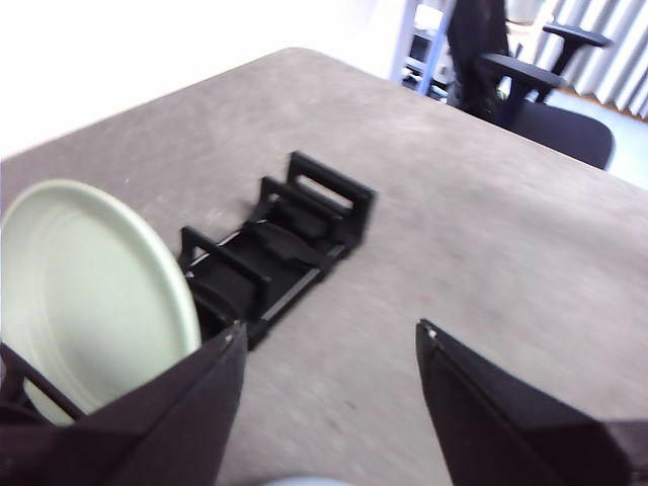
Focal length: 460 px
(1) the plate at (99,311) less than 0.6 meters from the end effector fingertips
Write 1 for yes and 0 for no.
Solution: 1
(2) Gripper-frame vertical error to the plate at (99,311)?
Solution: down: 0.092 meters
